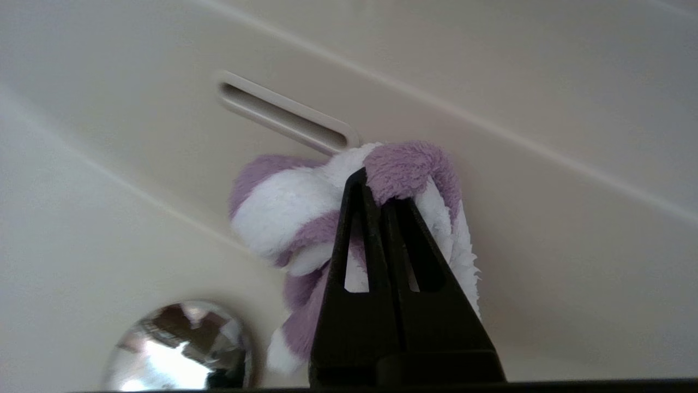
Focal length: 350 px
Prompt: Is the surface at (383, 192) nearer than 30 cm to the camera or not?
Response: yes

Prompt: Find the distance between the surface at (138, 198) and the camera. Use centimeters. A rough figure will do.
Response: 22 cm

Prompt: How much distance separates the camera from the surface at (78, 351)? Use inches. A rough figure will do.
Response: 7 in

